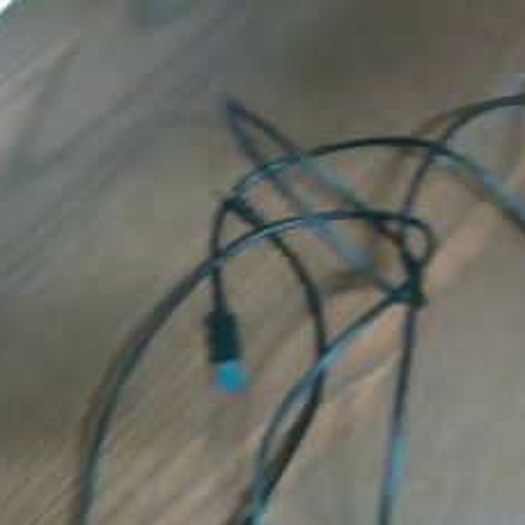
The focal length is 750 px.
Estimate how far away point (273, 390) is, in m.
0.39
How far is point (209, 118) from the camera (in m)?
0.45
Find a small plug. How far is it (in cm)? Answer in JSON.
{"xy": [223, 331], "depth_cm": 39.7}
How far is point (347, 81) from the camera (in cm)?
44.7
